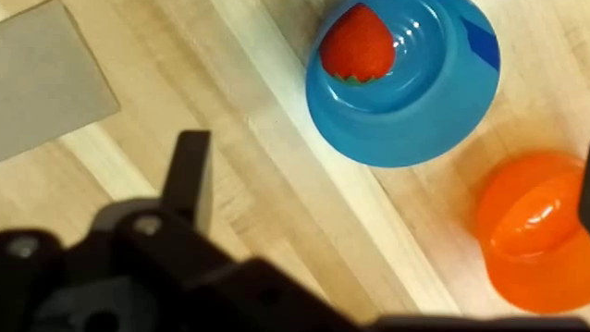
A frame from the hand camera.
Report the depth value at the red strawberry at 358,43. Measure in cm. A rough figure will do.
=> approximately 40 cm
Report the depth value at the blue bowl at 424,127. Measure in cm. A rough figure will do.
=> approximately 45 cm
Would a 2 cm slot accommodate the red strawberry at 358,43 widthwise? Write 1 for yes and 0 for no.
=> 0
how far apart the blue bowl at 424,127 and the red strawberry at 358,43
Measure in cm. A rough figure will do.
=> approximately 9 cm
